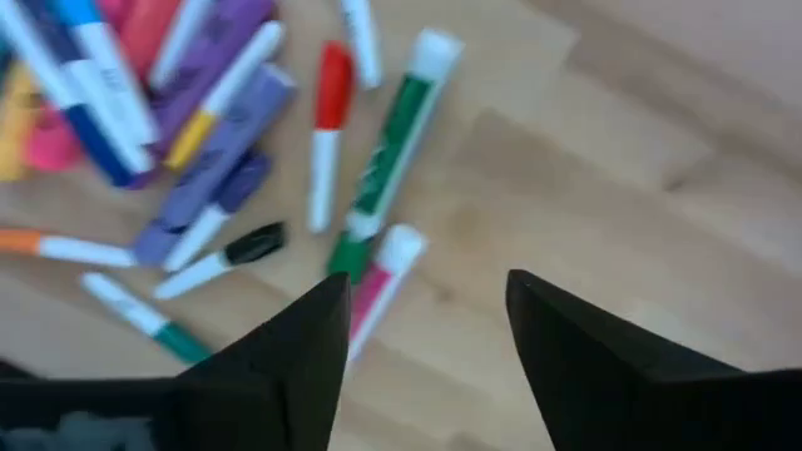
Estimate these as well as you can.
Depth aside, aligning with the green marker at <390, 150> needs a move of 1 cm left and 2 cm up.
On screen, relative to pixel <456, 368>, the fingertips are higher.
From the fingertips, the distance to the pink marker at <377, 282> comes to 10 cm.
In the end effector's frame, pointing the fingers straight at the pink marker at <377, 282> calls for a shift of 2 cm left and 4 cm down.
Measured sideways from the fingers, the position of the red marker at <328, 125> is 4 cm left.
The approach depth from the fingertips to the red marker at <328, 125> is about 9 cm.
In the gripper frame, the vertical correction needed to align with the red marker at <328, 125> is 3 cm up.
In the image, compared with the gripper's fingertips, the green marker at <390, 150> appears higher.
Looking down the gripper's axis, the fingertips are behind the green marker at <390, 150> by 8 cm.
